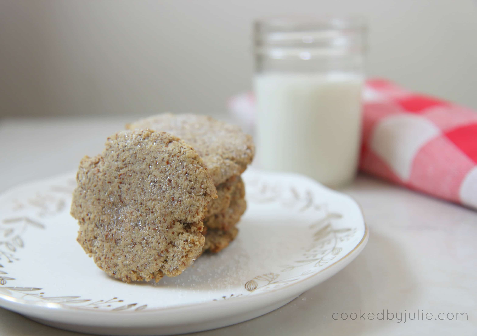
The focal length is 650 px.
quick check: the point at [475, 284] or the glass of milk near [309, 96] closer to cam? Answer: point at [475, 284]
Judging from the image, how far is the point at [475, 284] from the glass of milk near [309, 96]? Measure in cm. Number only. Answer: 15.4
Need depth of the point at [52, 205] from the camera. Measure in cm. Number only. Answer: 33.2
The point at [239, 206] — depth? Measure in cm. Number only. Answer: 29.2
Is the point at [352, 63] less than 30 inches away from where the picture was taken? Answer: yep
